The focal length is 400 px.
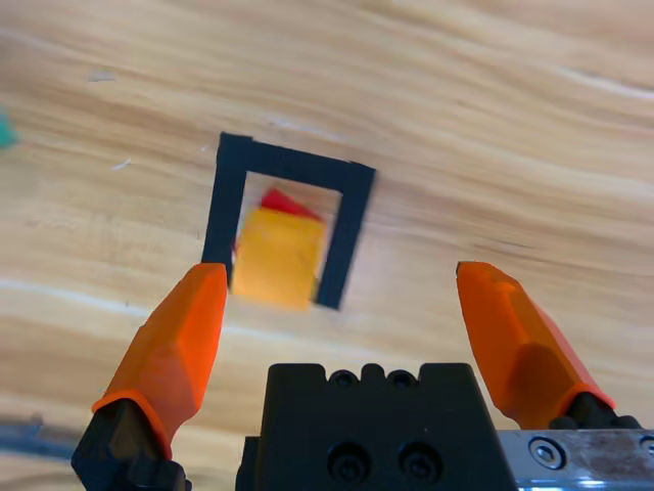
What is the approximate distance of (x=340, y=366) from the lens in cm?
30.1

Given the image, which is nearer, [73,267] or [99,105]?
[99,105]

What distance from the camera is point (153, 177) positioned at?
257 mm

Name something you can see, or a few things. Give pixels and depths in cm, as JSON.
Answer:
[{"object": "square", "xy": [229, 205], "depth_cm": 26.4}, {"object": "yellow cube", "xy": [275, 259], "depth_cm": 19.3}, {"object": "red cube", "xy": [283, 203], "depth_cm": 26.5}]

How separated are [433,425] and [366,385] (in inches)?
0.57

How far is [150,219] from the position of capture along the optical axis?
0.265 metres

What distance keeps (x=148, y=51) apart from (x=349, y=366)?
0.815 ft

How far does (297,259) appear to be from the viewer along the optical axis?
7.62 inches

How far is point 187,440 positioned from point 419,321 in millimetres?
203

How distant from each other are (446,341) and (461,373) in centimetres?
23.0

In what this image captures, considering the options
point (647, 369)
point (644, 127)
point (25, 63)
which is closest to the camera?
point (25, 63)

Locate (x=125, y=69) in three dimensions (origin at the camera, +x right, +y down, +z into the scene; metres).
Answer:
(-0.122, -0.112, 0.239)

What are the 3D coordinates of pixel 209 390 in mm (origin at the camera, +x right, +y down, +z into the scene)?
(-88, 103, 301)

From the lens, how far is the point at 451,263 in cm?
28.1

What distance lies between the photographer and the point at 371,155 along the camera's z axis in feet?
0.850

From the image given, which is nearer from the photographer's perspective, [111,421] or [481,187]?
[111,421]

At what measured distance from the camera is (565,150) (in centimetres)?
26.3

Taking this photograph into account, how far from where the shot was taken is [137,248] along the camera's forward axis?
270 millimetres
